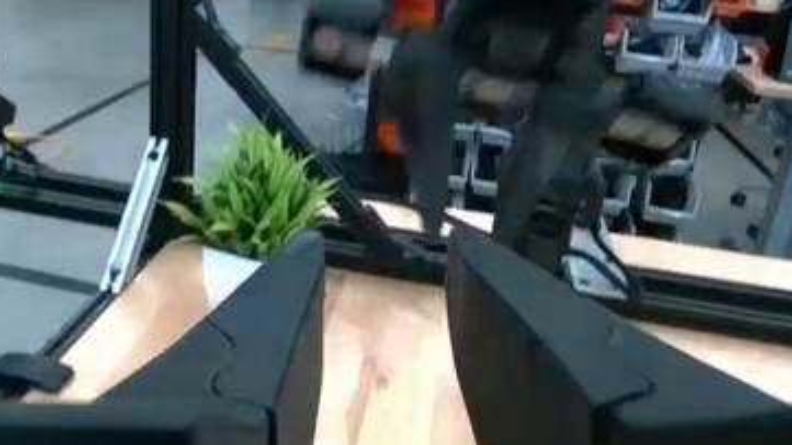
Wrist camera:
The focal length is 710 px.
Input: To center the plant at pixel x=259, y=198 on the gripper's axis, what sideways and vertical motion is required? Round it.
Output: Go 0.05m left and 0.18m down.
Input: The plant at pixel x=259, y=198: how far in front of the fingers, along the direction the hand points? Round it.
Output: Still 0.39m.
